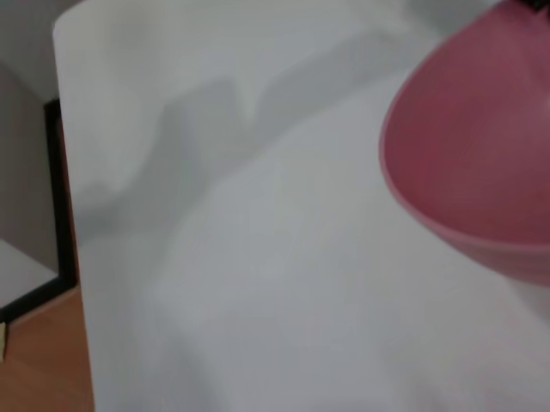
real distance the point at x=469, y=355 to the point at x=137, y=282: 23 centimeters
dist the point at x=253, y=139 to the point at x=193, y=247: 10 centimeters
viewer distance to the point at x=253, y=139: 42 centimeters
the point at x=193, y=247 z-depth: 38 centimeters
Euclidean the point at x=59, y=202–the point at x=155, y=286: 141 centimeters
